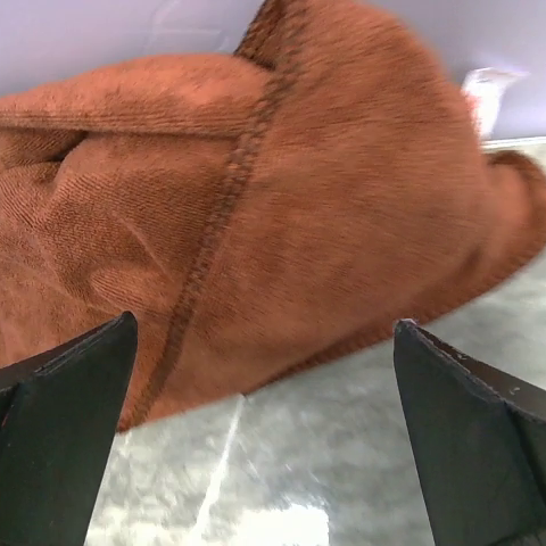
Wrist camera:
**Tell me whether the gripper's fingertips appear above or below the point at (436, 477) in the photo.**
above

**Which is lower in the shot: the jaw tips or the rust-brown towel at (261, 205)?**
the jaw tips

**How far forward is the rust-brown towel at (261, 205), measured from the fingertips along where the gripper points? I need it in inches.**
0.5

